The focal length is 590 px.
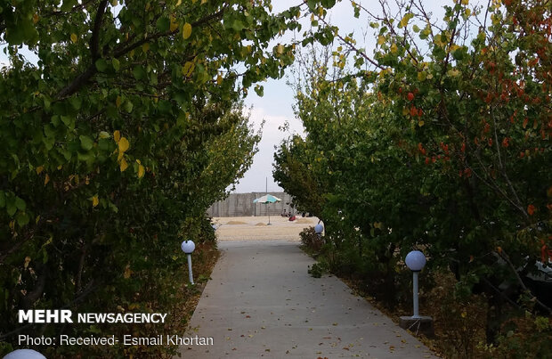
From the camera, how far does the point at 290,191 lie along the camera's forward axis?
79.3 ft

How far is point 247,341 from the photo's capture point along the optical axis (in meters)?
7.98

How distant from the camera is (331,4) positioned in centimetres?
404

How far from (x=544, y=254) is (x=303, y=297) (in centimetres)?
809

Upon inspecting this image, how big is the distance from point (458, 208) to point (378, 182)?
68.8 inches

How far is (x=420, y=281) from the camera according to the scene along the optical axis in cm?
1048

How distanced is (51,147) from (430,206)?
5580 millimetres

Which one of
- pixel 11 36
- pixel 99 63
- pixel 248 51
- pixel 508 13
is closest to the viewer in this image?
pixel 11 36

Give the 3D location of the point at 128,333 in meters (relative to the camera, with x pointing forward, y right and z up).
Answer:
(6.60, -1.65, -1.73)

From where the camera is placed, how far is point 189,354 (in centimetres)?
735

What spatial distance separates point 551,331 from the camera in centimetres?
577

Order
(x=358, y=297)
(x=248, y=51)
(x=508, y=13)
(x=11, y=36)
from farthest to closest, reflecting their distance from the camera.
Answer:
(x=358, y=297) → (x=508, y=13) → (x=248, y=51) → (x=11, y=36)

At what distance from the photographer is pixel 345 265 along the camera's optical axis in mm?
15391

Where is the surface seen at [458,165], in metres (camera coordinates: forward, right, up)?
(6.42, 1.99, 0.16)

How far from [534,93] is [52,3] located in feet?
15.7

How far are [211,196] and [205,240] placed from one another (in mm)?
6695

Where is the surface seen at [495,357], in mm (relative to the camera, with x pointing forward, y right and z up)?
(6414, 2394, -1943)

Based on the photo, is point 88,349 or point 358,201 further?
point 358,201

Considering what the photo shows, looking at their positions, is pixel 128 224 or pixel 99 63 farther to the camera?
pixel 128 224

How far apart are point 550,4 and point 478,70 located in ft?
4.38

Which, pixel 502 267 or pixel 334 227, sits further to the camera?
pixel 334 227

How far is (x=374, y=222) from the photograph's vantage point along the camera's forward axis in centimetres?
847

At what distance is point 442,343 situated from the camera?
7922 millimetres
